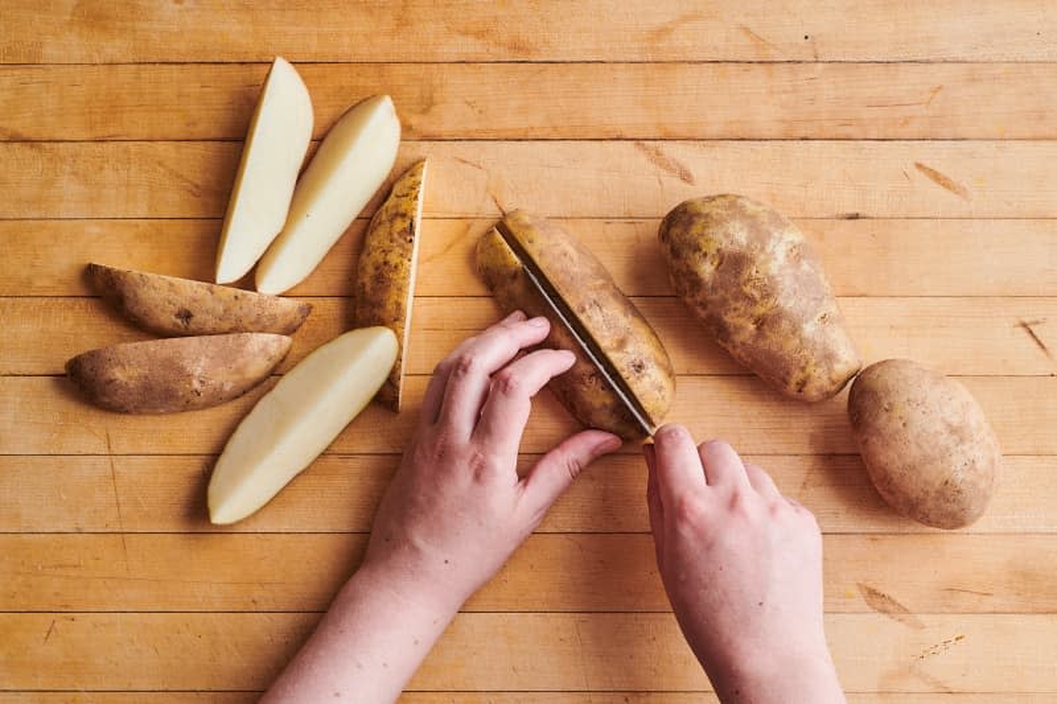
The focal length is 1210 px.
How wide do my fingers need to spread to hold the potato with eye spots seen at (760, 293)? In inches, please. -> 2.8
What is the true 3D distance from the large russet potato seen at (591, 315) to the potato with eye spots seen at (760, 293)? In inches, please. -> 3.6
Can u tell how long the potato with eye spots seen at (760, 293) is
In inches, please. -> 5.1
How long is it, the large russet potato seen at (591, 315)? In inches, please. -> 5.5
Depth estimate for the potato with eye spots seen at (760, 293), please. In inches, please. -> 25.4
